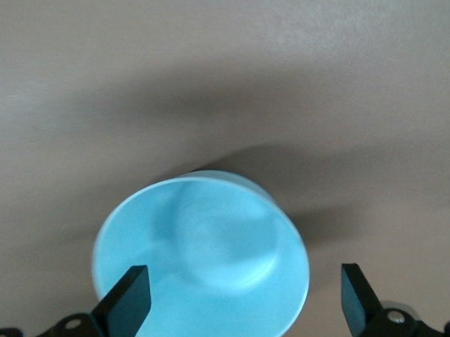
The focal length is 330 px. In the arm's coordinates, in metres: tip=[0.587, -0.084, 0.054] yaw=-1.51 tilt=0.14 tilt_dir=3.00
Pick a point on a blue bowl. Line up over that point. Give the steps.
Blue bowl: at (202, 265)
Spot straight below the gripper: (252, 220)
Gap right in the image ~ -0.035 m
Gap up in the image ~ -0.035 m
Image right, in the arm's axes = (cos(yaw), sin(yaw)) = (cos(-1.51), sin(-1.51)) = (0.061, -0.998)
Image up, in the arm's axes = (-sin(yaw), cos(yaw)) = (0.998, 0.061)
Move = gap right * image right + gap up * image up = -0.035 * (0.061, -0.998) + (-0.035) * (0.998, 0.061) = (-0.037, 0.033) m
Goal = tip + move = (0.587, -0.084) + (-0.037, 0.033) = (0.550, -0.051) m
Distance to move = sqrt((-0.037)**2 + 0.033**2) = 0.050 m
Already lined up (within 0.02 m)? 0.050 >= 0.02, so no
